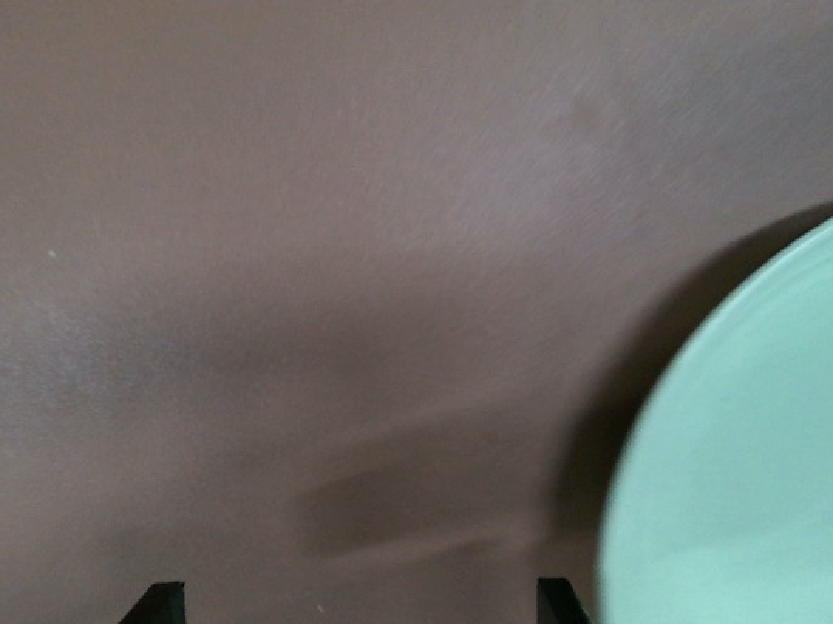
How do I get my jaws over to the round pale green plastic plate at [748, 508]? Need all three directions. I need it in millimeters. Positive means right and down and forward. (+110, -20, +6)
